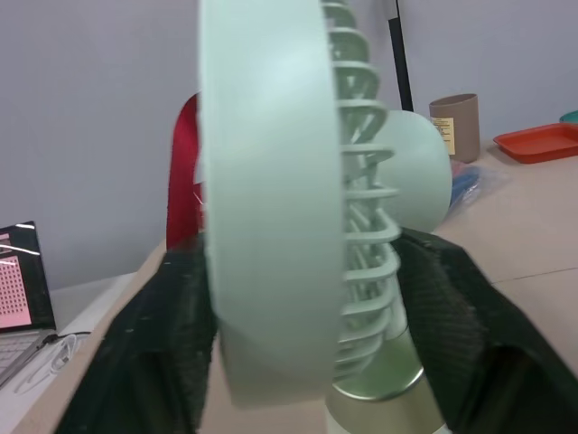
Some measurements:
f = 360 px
From the camera's point of view, is the spot at pixel <295, 15> or the spot at pixel <23, 336> farther away? Answer: The spot at pixel <23, 336>
At what distance from the camera does the spot at pixel <220, 40> appear? Measure in millimeters. Answer: Approx. 67 mm
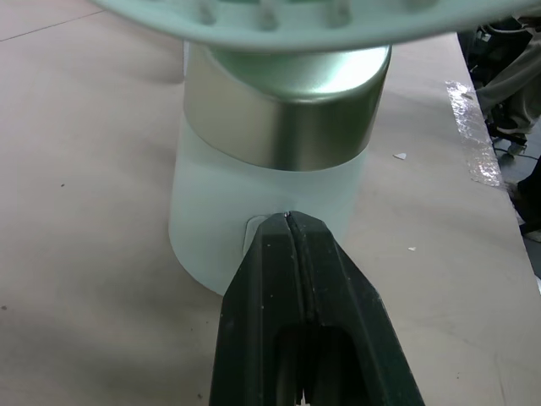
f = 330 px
From the camera's point of view, is the spot at pixel <494, 327> or the spot at pixel <148, 364> farther away? Answer: The spot at pixel <494, 327>
At what distance from the camera does the spot at pixel <461, 243> appear? Measure in millimeters. Answer: Approx. 176 mm
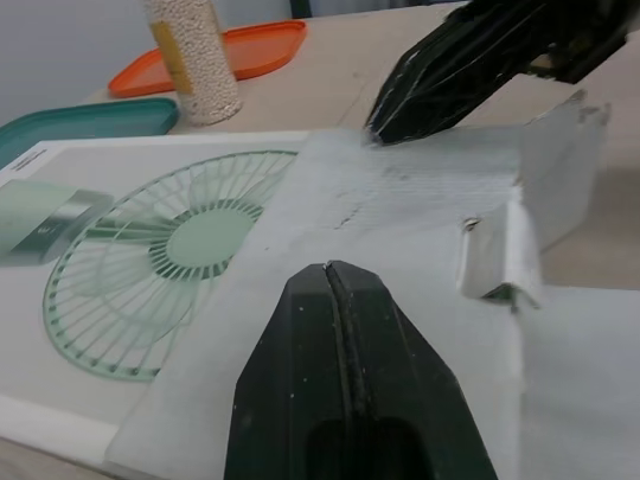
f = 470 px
From the camera's point of view, is the spot at pixel <38, 296> or the spot at pixel <580, 351> farther away? Answer: The spot at pixel <580, 351>
At what distance from the camera does the spot at pixel <445, 301> appear? Measure in millimeters. Answer: Approx. 110 mm
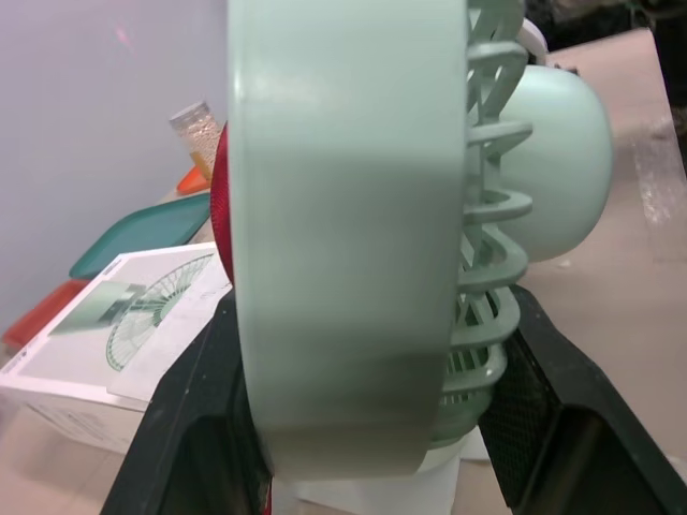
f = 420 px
From the camera's point of view, is the spot at pixel <104, 409> or the spot at pixel <634, 194> farther away? Answer: The spot at pixel <634, 194>
At what distance from the camera does the spot at pixel <129, 302> appear? Measure in millimeters. Answer: Approx. 320 mm
